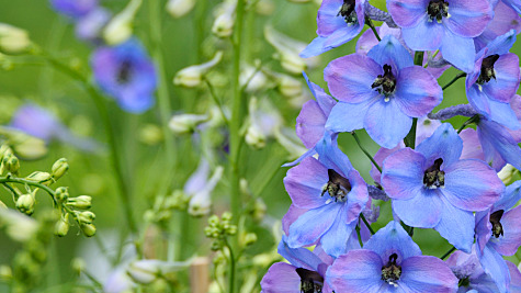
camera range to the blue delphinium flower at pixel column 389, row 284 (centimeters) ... 65
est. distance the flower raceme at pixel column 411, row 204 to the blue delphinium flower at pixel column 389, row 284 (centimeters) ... 3
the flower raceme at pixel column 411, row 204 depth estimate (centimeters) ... 65
